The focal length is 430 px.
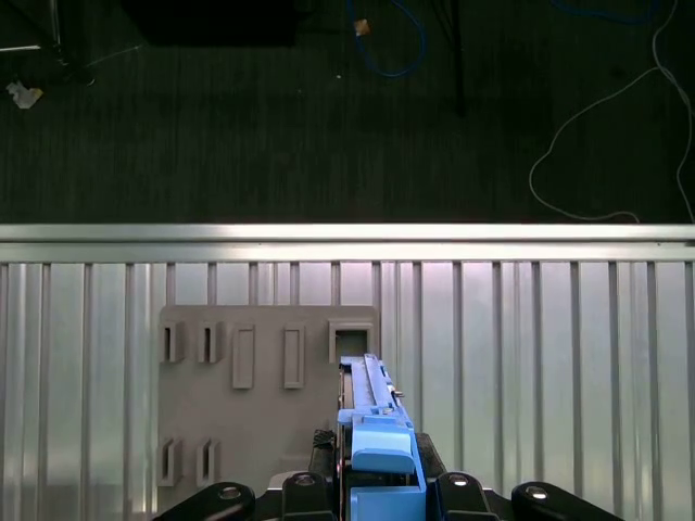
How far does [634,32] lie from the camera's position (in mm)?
1304

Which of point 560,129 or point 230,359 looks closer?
point 230,359

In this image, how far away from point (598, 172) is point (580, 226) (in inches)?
40.30

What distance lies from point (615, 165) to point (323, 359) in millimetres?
1267

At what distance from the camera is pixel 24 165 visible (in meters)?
1.21

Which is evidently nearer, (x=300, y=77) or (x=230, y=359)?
(x=230, y=359)

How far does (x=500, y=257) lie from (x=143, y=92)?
119.0 cm

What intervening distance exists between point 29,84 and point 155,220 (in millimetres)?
531

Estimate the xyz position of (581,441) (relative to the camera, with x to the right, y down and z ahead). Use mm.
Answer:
(233, 175, 423)

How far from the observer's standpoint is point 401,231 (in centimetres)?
42.2

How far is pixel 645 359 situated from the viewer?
42.9 centimetres

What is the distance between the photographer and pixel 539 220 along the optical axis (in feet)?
4.14

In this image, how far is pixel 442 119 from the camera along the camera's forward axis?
1.26 meters

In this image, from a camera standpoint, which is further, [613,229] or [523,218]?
[523,218]

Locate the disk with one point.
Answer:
(369, 417)

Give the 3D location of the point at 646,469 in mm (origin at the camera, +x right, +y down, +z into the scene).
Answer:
(299, 204, 425)

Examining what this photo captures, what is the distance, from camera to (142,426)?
16.00 inches

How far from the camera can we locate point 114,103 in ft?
4.00
